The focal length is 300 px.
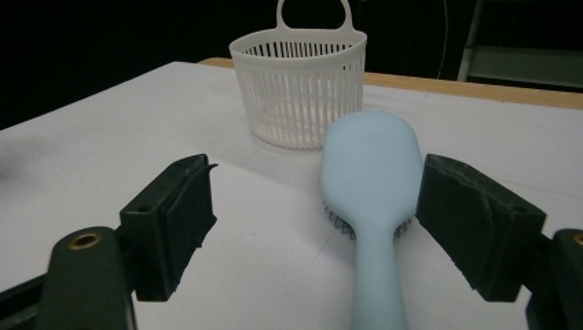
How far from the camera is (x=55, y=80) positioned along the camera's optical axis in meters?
0.610

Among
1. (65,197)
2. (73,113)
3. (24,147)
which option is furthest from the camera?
(73,113)

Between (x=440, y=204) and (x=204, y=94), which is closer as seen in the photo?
(x=440, y=204)

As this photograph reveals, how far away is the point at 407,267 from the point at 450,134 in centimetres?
17.1

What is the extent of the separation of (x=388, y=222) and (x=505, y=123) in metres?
0.218

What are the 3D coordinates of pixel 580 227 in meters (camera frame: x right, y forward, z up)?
(0.186, 0.190, -0.040)

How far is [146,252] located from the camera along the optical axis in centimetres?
6.7

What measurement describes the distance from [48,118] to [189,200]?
1.655 ft

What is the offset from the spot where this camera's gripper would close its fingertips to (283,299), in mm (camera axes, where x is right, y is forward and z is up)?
(-13, 63, -72)

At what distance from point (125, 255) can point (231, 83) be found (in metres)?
0.454

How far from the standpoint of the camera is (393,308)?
13.6cm

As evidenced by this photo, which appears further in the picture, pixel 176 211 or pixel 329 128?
pixel 329 128

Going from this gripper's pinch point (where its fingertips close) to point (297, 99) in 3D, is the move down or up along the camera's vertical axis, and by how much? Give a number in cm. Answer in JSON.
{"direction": "up", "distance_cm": 6.4}

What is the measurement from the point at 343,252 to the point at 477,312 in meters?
0.079

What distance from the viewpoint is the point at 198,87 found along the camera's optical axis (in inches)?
19.28

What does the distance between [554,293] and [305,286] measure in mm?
136

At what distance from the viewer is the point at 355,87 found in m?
0.278

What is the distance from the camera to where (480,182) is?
0.260 ft

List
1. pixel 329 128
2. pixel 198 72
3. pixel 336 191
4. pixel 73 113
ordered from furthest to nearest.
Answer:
pixel 198 72, pixel 73 113, pixel 329 128, pixel 336 191

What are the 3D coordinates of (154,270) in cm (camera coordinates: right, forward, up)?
(-3.1, 6.9, -2.4)

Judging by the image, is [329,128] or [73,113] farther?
[73,113]

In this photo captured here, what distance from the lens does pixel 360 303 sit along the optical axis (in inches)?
5.53

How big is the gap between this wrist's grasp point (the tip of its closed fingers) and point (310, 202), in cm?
12.8

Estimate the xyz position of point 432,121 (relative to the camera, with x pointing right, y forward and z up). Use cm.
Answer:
(15.2, 31.9, 4.6)

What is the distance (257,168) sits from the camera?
0.933 ft

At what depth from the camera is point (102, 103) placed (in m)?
0.474

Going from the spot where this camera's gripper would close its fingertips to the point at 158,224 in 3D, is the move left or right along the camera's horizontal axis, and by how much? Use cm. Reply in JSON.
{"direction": "left", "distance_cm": 3.8}
